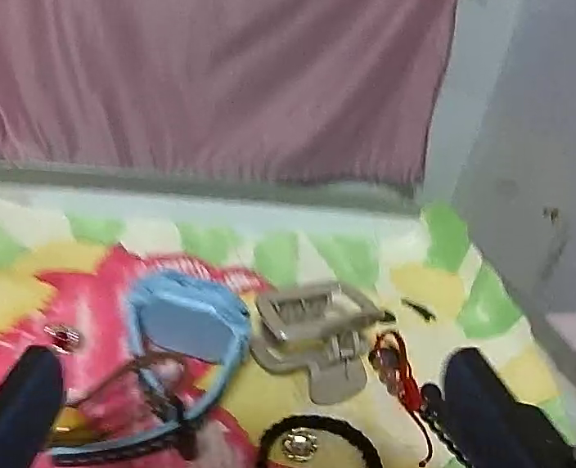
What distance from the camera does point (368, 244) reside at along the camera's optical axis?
0.373m

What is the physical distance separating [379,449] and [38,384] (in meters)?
0.160

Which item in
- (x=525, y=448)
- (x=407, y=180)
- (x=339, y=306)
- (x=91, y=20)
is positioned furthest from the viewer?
(x=407, y=180)

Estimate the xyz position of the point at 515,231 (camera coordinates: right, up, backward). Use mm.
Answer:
(597, 3, -1221)

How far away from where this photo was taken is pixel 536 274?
44.79 inches

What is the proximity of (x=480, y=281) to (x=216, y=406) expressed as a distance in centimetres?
20.9

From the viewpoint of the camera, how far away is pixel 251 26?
3.468 ft

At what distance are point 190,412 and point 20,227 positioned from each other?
173 mm

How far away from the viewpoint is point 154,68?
1060 millimetres

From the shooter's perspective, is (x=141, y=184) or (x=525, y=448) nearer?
(x=525, y=448)

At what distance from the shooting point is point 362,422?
219mm

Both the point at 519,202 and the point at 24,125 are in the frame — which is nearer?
the point at 24,125

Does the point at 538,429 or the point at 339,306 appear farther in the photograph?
the point at 339,306

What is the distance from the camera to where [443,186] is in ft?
4.664

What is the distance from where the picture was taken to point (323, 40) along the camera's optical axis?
1.107 meters

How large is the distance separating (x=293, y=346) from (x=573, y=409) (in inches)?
6.65

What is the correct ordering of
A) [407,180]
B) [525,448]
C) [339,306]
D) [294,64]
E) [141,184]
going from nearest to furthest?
[525,448]
[339,306]
[141,184]
[294,64]
[407,180]

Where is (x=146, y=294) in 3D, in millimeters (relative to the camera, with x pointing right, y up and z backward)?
(-60, -26, -208)

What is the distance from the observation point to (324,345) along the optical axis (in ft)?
0.723

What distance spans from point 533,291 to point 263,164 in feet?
2.452

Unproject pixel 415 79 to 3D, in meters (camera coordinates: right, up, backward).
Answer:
(0.325, 0.385, -1.200)

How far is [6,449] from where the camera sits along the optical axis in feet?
0.245

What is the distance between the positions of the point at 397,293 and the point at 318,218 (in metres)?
0.082
